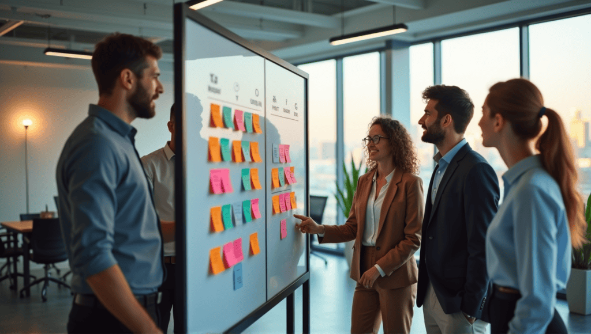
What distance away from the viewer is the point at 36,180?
752cm

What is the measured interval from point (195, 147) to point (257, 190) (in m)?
0.54

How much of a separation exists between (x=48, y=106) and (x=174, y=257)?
654 cm

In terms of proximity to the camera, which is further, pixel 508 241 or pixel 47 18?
pixel 47 18

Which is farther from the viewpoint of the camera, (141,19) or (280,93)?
(141,19)

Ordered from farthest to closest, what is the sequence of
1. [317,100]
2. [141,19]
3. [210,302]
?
[317,100] > [141,19] > [210,302]

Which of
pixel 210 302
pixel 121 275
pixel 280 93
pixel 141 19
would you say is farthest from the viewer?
pixel 141 19

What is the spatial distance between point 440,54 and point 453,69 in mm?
308

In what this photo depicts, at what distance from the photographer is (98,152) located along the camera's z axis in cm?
127

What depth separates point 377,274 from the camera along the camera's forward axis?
230 cm

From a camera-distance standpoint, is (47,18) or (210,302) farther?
(47,18)

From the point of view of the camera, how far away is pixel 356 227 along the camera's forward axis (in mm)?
2732

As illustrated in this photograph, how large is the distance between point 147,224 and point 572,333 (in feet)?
12.8

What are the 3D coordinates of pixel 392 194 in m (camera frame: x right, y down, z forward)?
(0.52, 0.15, 2.42)

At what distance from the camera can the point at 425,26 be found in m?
5.75

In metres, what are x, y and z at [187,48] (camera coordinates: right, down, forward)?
(-0.34, -0.38, 1.44)

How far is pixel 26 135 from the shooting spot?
7430mm

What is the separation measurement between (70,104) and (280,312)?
18.3ft

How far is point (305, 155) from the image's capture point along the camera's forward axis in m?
2.69

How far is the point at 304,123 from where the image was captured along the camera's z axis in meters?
2.66

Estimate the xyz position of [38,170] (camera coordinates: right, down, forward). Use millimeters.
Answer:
(-4281, 53, 7551)

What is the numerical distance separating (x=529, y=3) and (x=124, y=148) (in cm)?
487

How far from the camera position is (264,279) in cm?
205
